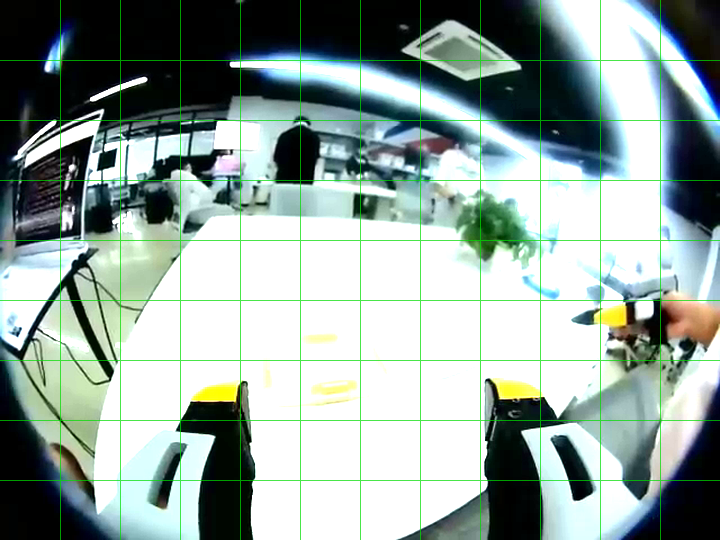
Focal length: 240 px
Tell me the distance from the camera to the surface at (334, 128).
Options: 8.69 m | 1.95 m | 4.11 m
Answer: 4.11 m
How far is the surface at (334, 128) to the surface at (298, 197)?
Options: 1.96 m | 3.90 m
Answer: 3.90 m
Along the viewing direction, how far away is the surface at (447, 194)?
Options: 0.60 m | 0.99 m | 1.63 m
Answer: 1.63 m
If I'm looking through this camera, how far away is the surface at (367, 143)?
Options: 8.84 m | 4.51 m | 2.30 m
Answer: 4.51 m
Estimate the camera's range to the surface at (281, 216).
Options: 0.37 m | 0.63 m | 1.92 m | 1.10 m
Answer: 1.10 m
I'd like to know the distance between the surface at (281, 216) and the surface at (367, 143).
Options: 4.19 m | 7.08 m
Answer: 4.19 m
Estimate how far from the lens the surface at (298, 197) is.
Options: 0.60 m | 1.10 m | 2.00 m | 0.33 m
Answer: 1.10 m
